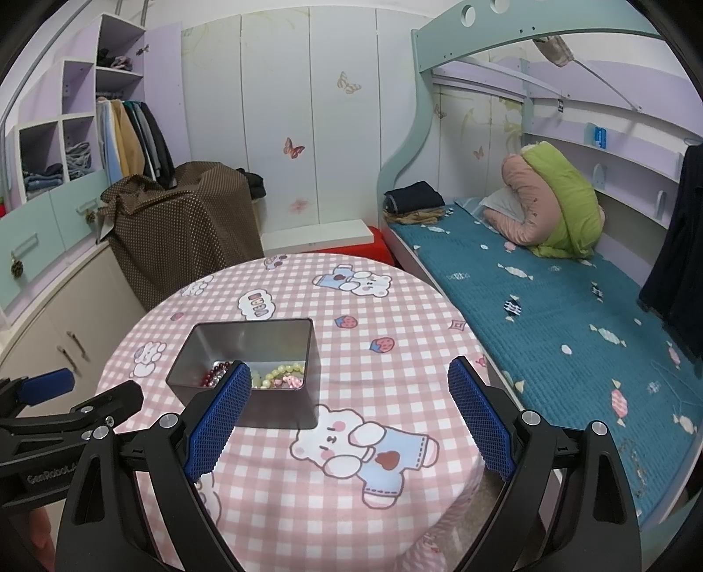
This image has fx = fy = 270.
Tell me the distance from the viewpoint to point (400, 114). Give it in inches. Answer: 54.2 in
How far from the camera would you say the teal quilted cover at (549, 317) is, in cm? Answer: 74.5 cm
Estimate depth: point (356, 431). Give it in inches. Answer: 9.5 in
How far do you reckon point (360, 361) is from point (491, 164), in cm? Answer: 191.1 cm
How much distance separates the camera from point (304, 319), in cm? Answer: 28.4 cm
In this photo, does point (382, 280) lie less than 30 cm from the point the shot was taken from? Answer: No
